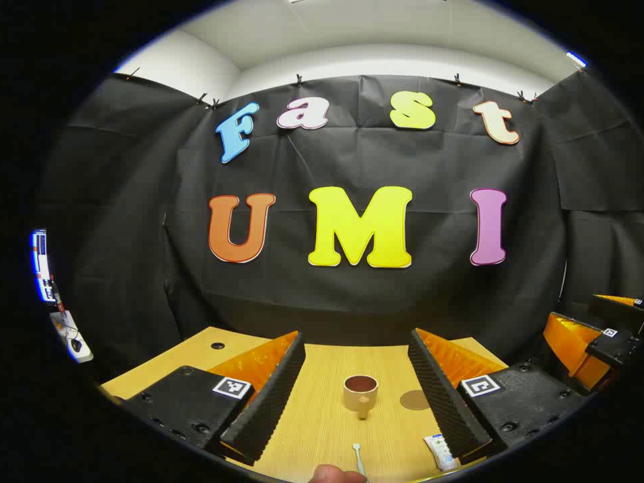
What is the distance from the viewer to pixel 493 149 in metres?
0.577

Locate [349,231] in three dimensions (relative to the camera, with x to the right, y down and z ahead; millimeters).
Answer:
(92, -40, 711)

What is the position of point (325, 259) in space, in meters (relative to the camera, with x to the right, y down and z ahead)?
(0.009, 0.068, 0.719)

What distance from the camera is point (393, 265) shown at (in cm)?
68.0

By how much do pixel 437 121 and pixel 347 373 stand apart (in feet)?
3.498

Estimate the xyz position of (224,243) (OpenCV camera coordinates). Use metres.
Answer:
(-0.388, 0.008, 0.788)

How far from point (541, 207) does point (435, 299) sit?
56.9 cm

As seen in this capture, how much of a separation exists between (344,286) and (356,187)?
15.25 inches

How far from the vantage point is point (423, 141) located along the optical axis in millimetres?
677

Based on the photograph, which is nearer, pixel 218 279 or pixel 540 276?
pixel 540 276

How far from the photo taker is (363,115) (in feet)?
2.298

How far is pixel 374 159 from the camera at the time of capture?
2.317 feet

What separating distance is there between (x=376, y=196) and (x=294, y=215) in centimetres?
29.3

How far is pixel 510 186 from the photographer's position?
0.535 meters

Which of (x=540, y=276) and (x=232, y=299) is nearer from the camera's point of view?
(x=540, y=276)

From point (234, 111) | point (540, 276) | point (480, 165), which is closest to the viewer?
point (540, 276)

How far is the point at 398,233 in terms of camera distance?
68.5 cm

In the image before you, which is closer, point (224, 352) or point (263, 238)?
point (224, 352)

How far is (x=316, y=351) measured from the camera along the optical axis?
24.01 inches

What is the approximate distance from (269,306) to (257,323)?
100mm

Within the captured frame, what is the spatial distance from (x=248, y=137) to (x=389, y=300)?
93.6cm

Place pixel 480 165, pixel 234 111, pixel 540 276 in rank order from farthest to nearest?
pixel 234 111, pixel 480 165, pixel 540 276

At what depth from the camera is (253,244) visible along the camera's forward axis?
769 mm
